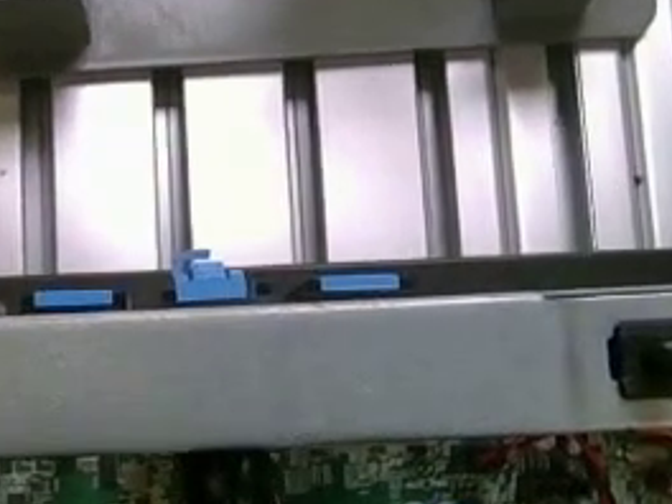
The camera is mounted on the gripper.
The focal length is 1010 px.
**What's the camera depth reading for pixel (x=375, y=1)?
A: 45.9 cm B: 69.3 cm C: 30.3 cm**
C

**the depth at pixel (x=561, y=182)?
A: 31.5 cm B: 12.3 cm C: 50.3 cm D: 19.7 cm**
A

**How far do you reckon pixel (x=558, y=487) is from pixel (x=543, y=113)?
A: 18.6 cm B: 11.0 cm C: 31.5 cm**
B

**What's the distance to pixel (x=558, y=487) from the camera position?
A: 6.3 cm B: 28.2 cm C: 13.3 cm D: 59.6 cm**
B

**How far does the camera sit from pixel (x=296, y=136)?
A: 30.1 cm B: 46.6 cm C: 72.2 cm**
A

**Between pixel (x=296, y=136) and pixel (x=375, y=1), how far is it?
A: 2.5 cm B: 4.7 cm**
B

